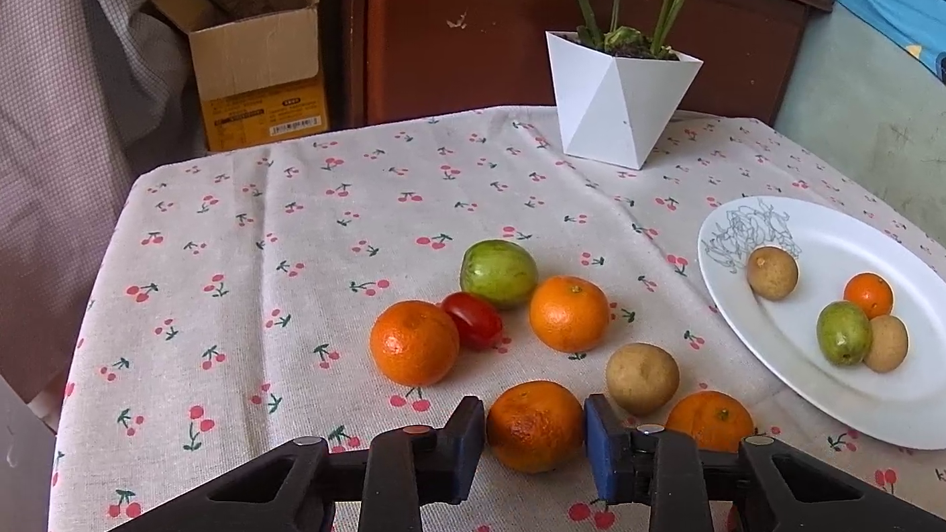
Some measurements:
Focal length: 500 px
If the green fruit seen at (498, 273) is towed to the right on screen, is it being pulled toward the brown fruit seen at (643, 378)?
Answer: yes
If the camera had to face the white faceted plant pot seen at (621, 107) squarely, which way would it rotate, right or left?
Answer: right
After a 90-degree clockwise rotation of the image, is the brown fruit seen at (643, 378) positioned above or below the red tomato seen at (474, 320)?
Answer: below
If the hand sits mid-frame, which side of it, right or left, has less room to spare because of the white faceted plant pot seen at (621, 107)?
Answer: right
